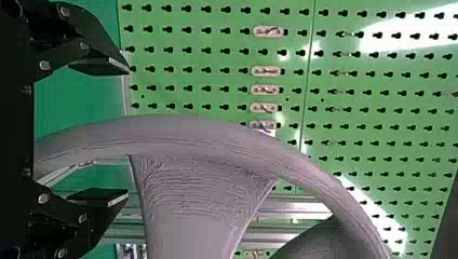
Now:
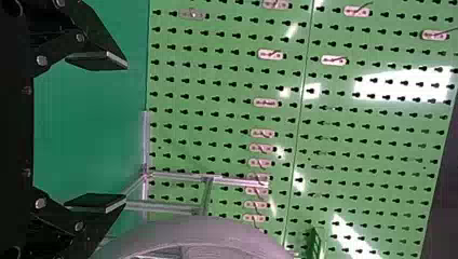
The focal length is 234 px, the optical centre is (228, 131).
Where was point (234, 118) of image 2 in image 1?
[231, 54]
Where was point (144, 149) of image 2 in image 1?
[124, 100]
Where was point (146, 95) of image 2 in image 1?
[119, 31]
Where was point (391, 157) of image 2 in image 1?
[421, 92]
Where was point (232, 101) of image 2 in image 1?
[227, 33]
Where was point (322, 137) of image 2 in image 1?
[338, 72]
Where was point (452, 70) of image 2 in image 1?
out of view
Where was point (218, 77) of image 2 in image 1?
[207, 0]
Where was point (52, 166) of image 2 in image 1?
out of view
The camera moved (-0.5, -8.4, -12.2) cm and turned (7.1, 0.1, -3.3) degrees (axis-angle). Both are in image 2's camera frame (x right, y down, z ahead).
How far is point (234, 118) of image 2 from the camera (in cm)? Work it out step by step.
In image 1: (231, 54)
Lens distortion: small
Without the rotation = (231, 54) rotated by (-7.1, -0.1, 3.3) degrees = (234, 85)
Disparity in y = 85 - 118 = -33 px
Pixels from centre = 85 - 131 = -46 px
Depth = (focal length * move down - pixels from centre * move ahead) / disparity = (234 * (-8.4) - (-46) * (-12.2)) / (-33) = (-1965.6 - 561.2) / (-33) = -2526.8 / (-33) = 76.6 cm
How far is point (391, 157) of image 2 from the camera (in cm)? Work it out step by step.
In image 1: (421, 92)
Lens distortion: small
Without the rotation = (421, 92) rotated by (-7.1, -0.1, 3.3) degrees = (419, 132)
Disparity in x = 419 - 391 = 28 px
Pixels from centre = 419 - 228 = 191 px
Depth = (focal length * move right - pixels from centre * move ahead) / disparity = (234 * (-0.5) - 191 * (-12.2)) / 28 = (-117 - (-2330.2)) / 28 = 2213.2 / 28 = 79.0 cm
